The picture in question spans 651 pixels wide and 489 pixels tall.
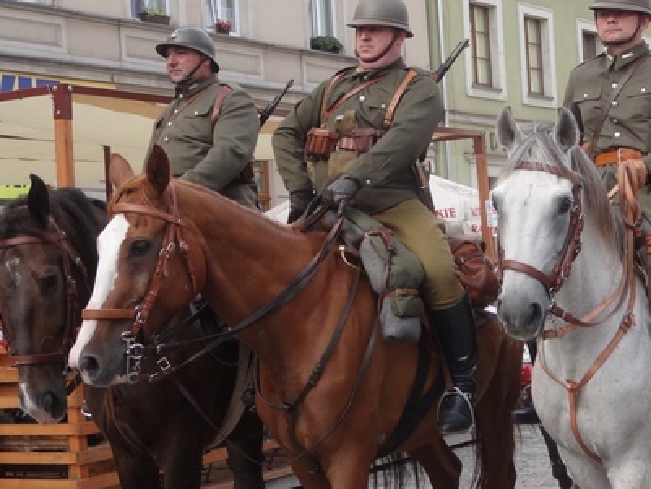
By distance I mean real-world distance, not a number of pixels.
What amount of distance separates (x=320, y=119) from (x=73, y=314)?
1.44 metres

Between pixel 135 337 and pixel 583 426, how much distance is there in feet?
5.75

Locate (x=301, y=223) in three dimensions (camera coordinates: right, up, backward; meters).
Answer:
(-0.10, 0.09, -5.88)

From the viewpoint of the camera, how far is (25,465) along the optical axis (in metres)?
9.14

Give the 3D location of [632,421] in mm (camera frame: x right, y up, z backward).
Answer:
(1184, -683, -5277)

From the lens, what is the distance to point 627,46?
6.19m

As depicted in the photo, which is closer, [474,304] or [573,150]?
[573,150]

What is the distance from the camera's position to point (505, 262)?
15.7 ft

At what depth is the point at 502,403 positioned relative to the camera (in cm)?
694

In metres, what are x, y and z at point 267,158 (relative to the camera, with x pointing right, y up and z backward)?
(-0.55, 0.82, -13.03)

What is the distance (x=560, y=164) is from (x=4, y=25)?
42.4 ft

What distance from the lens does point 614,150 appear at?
6.13 metres

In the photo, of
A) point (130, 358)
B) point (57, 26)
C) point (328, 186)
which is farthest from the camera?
point (57, 26)

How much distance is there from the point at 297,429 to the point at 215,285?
0.66 meters

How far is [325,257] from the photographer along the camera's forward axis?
18.6 ft

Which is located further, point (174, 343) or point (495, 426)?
point (495, 426)

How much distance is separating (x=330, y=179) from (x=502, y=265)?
5.32 feet

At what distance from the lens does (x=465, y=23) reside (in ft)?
85.1

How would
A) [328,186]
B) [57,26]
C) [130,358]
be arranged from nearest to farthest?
[130,358]
[328,186]
[57,26]

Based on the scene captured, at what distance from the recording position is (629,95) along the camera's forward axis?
6074 millimetres

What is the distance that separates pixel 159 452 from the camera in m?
6.15

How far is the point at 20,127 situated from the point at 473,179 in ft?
51.7
